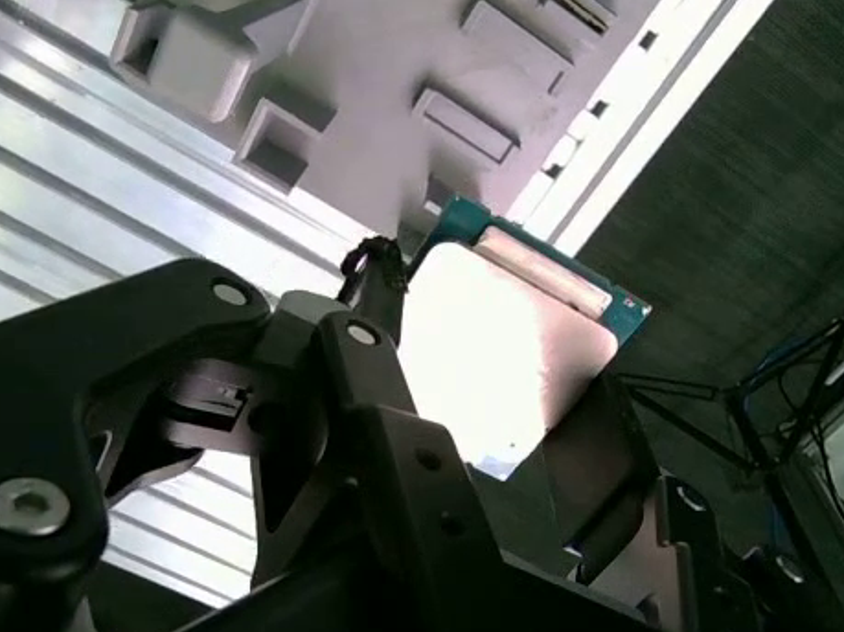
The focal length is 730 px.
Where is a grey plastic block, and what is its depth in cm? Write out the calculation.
Position in the image: (480, 136)
Endpoints: (419, 99), (509, 157)
Apparent size = √((509 − 419)² + (157 − 99)²) = 107 px
True size ≈ 5.5 cm
Distance = focal length × true size / apparent size = 730 × 5.5 / 107 = 37.5 cm
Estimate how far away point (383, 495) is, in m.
0.083
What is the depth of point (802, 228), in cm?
126.4
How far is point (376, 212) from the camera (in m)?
0.415
